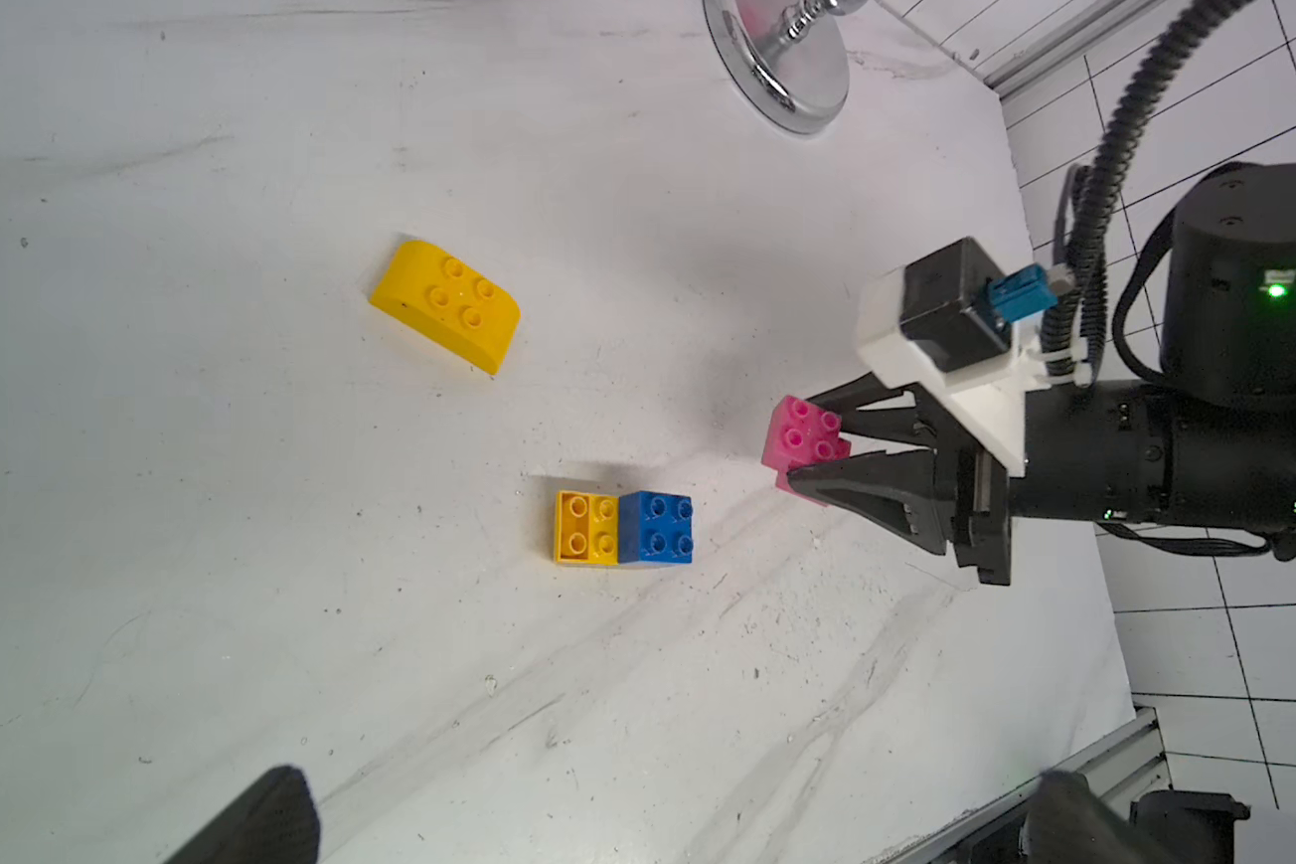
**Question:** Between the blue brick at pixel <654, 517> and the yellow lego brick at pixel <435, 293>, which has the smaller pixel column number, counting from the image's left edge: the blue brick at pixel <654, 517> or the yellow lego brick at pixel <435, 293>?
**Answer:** the yellow lego brick

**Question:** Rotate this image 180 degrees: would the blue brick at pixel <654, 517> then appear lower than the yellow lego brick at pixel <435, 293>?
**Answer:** no

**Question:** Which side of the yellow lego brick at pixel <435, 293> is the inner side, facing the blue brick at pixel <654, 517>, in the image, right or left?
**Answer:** right

